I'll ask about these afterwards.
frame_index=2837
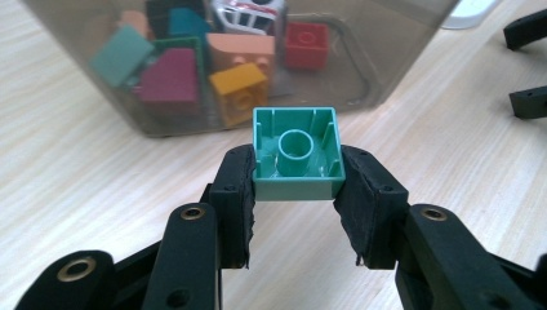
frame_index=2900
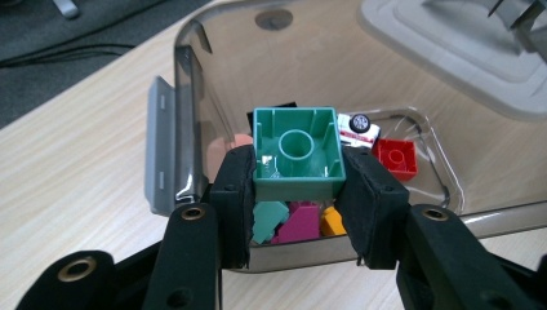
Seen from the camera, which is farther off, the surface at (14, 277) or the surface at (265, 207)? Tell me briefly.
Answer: The surface at (14, 277).
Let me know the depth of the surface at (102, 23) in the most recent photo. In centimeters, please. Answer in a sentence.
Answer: The surface at (102, 23) in the most recent photo sits about 128 centimetres away.
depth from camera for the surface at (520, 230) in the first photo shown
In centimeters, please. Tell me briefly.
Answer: Maybe 17 centimetres.
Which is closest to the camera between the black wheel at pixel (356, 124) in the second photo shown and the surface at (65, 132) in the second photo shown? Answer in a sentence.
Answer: It looks like the black wheel at pixel (356, 124) in the second photo shown is nearer.
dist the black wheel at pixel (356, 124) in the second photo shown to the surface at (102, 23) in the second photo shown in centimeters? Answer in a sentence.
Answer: They're about 147 centimetres apart.
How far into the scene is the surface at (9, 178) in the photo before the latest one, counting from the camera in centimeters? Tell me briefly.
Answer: Close to 18 centimetres.
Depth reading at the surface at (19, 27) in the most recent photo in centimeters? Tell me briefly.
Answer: 128 centimetres.
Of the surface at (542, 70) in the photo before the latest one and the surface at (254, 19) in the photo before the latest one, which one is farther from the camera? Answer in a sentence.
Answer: The surface at (542, 70) in the photo before the latest one is further.
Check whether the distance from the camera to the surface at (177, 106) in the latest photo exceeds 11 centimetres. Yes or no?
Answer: yes
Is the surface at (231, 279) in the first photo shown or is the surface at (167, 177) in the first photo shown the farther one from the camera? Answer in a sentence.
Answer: I'd go with the surface at (167, 177) in the first photo shown.
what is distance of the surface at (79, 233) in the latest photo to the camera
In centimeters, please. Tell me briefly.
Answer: Around 25 centimetres.
